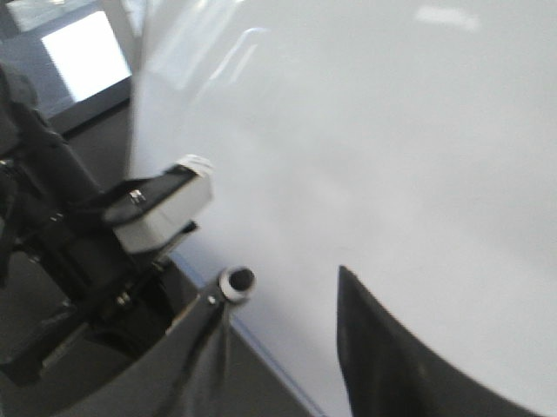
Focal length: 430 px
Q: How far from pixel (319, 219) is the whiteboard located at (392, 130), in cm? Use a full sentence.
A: Pixel (319, 219) lies at a distance from the whiteboard located at (392, 130) of about 12.9 centimetres.
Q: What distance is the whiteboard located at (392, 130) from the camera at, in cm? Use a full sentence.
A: The depth of the whiteboard located at (392, 130) is 39.0 centimetres.
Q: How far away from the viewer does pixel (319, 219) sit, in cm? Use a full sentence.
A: Looking through the camera, pixel (319, 219) is about 46.9 centimetres away.
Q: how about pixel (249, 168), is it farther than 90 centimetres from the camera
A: nope
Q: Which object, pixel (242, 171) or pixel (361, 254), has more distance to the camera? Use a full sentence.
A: Of pixel (242, 171) and pixel (361, 254), the one with the larger depth is pixel (242, 171).
